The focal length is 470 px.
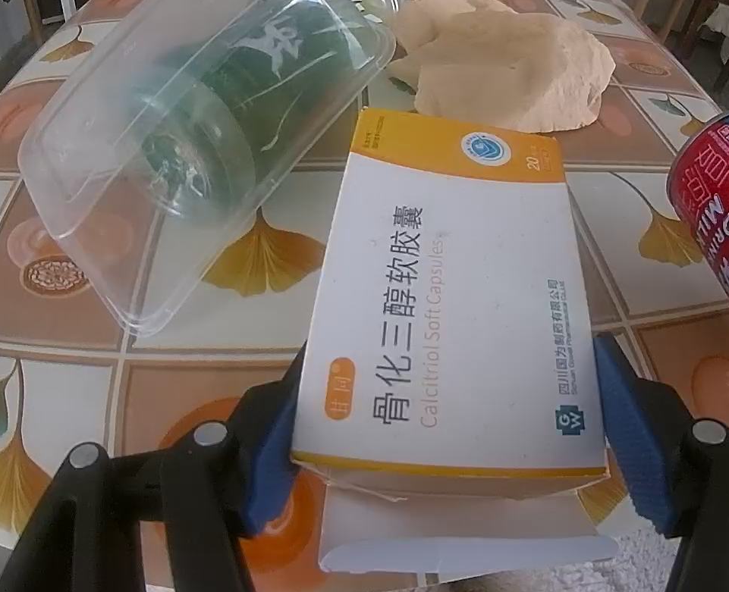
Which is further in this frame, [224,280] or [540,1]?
[540,1]

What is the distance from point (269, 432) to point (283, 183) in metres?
0.150

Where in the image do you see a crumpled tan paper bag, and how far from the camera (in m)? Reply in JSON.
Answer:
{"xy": [513, 70], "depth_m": 0.238}

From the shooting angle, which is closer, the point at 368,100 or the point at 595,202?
the point at 595,202

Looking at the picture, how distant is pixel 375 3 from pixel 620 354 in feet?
0.712

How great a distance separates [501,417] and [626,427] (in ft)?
0.089

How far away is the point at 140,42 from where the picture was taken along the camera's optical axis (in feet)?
0.477

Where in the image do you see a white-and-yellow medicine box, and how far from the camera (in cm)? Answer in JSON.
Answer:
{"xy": [452, 321], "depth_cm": 11.1}

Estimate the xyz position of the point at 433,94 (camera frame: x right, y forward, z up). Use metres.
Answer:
(0.036, 0.239, 0.111)

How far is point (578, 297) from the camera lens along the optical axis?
11.3 centimetres

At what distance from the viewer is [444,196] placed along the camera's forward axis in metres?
0.132

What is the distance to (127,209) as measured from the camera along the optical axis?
0.200 metres

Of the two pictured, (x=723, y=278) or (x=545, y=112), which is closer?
(x=723, y=278)

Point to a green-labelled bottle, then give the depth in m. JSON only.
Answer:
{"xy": [247, 78], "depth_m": 0.152}

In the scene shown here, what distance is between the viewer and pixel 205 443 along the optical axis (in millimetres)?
80

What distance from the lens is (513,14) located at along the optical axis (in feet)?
0.858

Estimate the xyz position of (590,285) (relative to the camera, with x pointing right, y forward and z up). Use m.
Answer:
(0.097, 0.184, 0.003)

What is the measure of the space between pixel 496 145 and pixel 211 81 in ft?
0.334

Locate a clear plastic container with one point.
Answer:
[103,199]

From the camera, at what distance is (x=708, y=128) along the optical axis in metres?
0.144

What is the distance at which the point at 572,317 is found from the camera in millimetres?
110
